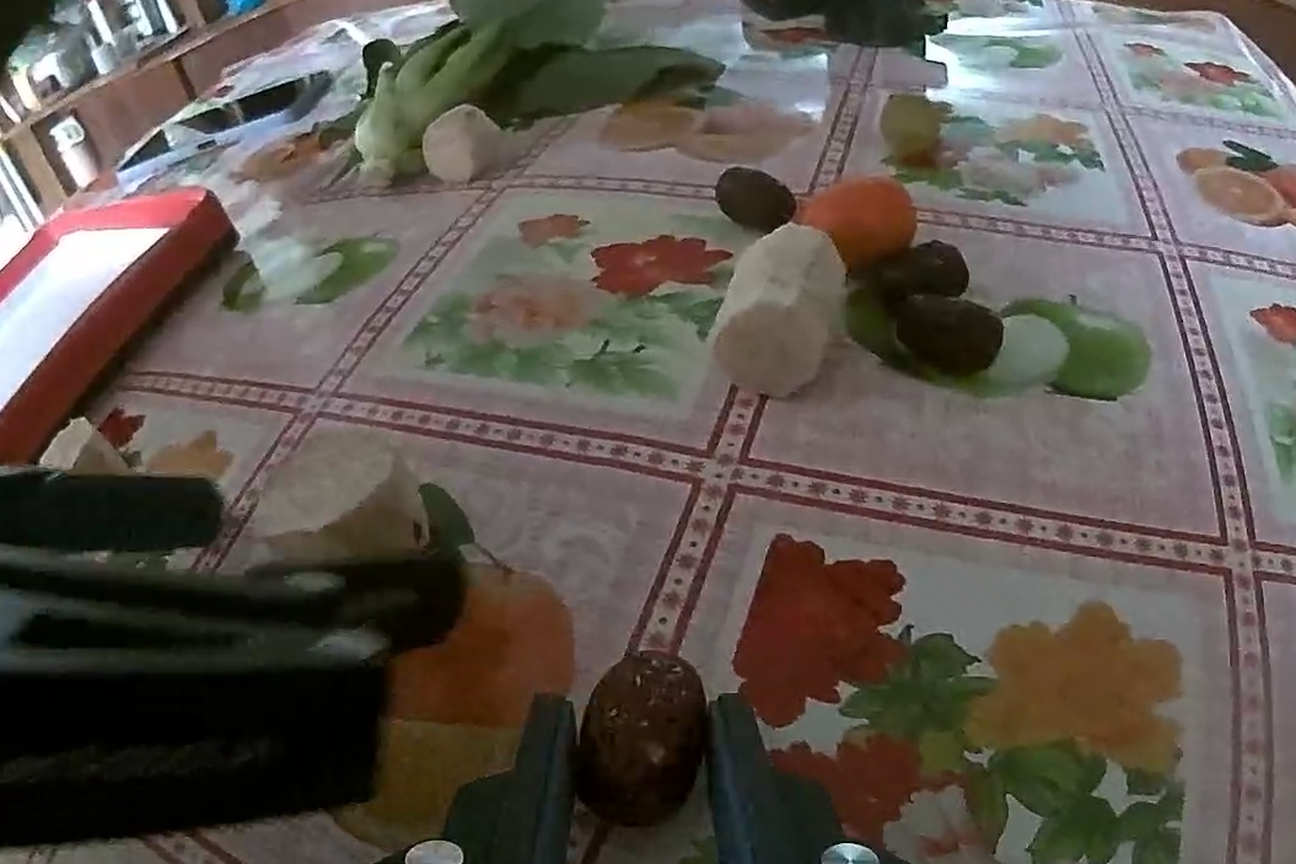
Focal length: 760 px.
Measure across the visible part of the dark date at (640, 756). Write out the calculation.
Real size: about 2.9 cm
Endpoints: (632, 828), (652, 650)
Size in pixels = sqrt((652 - 632)^2 + (828 - 650)^2) = 179 px
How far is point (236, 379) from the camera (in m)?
0.22
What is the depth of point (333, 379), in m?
0.21
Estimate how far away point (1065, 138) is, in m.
0.24
